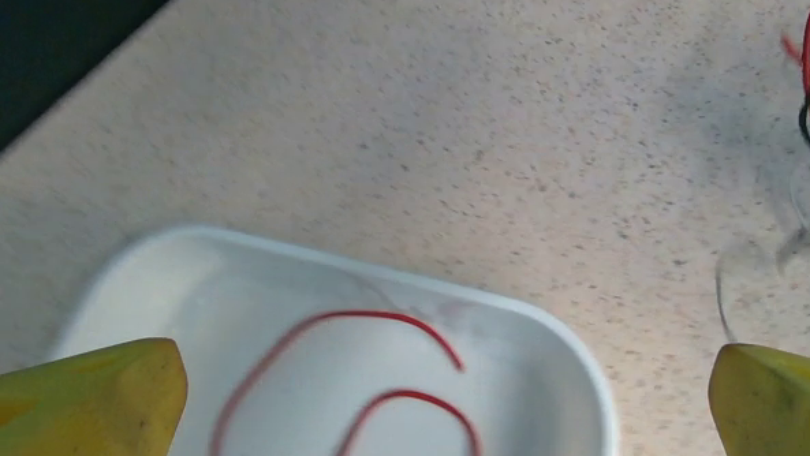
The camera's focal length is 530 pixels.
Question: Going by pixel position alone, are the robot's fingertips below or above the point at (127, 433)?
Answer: Above

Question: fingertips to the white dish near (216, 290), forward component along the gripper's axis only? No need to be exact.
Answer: 17 centimeters

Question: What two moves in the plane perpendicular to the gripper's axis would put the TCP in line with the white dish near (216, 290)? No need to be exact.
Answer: Left 13 centimeters, down 12 centimeters

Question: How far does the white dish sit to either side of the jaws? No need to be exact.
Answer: Left 13 centimeters

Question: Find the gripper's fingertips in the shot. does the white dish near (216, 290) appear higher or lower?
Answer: Higher

